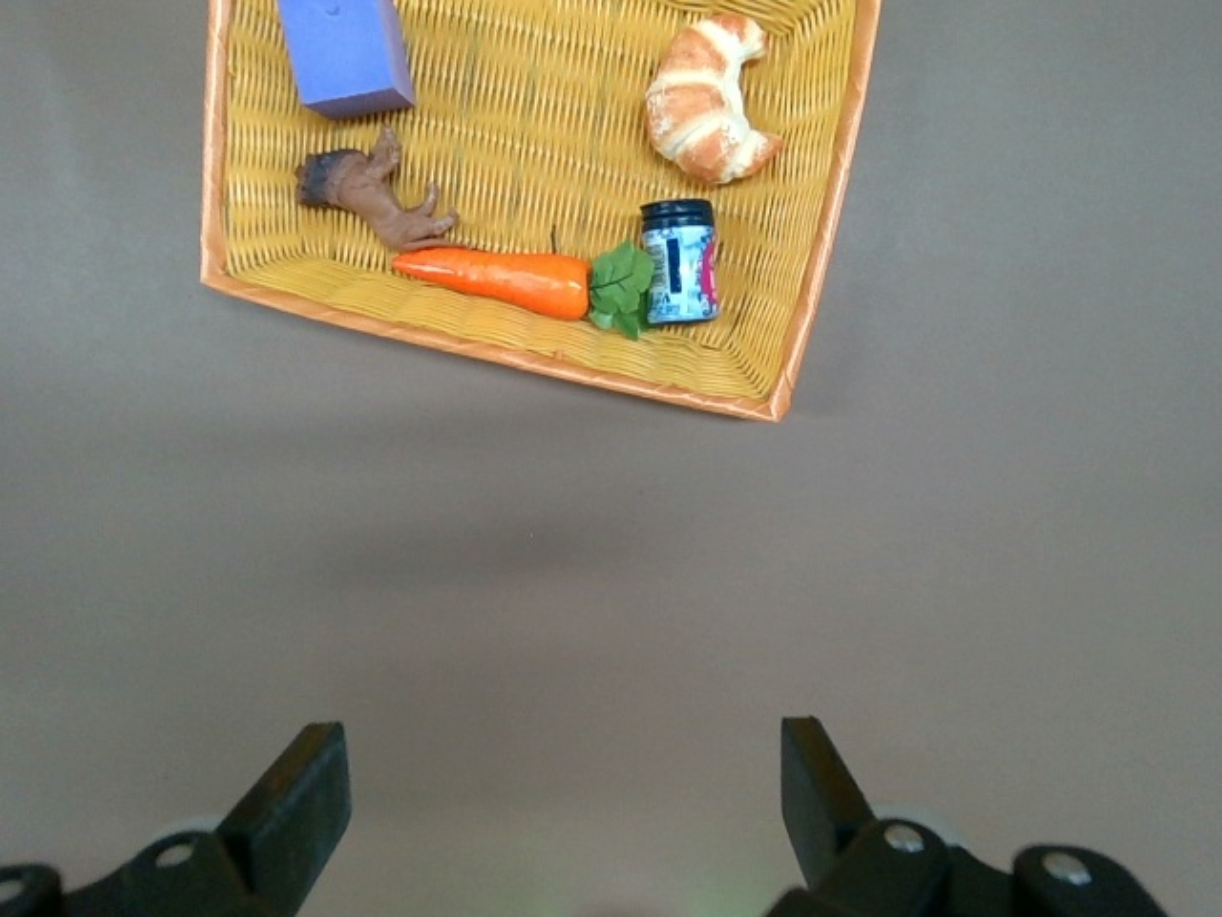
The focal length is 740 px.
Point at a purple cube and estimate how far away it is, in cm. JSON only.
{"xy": [346, 42], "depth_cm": 43.9}
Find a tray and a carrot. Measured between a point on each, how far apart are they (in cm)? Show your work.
Tray: pixel (524, 125), depth ~ 50.2 cm
Carrot: pixel (548, 285), depth ~ 49.5 cm
Gap in the image plane ~ 11.3 cm
Depth gap = 50.2 - 49.5 = 0.7 cm
Distance = sqrt(gap in the image plane**2 + depth gap**2) = sqrt(11.3**2 + 0.7**2) = 11.3 cm
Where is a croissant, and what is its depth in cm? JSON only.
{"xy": [701, 132], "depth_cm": 45.7}
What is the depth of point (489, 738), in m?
0.58
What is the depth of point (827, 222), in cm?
44.8
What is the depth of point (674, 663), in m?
0.56
